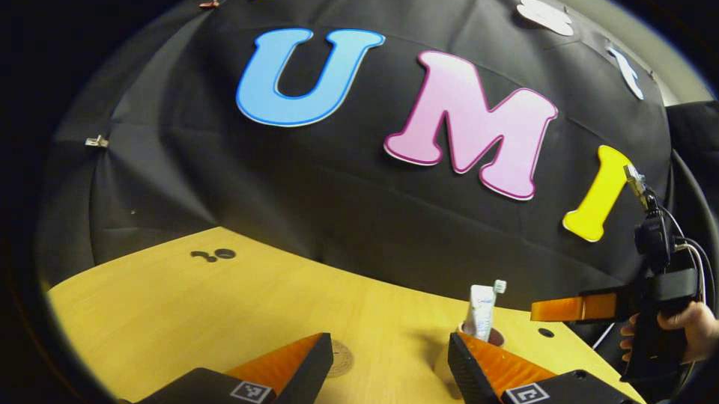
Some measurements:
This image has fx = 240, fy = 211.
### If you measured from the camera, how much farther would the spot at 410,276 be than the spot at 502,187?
9.9 cm

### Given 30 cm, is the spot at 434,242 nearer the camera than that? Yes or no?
no

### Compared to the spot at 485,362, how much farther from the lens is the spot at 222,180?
47.0 cm

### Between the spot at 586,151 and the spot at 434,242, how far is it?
50.7 cm

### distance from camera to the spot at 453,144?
46.1 cm

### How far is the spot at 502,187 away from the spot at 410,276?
33.6 cm

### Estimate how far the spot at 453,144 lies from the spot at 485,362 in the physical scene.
46.2 cm

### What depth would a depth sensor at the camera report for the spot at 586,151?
40.2 cm

